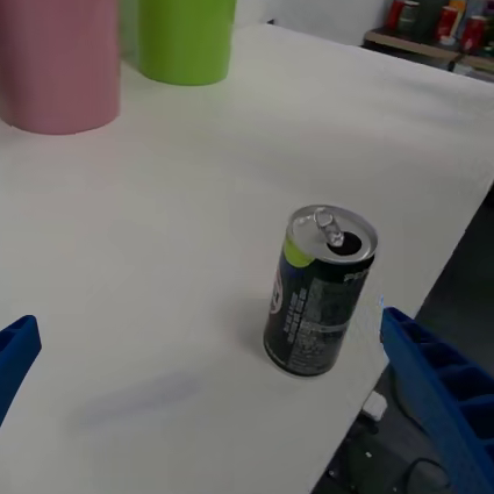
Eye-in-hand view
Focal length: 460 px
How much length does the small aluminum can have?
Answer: around 11.2 centimetres
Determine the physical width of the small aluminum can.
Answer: around 4.9 centimetres
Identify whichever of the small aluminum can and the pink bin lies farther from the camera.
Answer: the pink bin
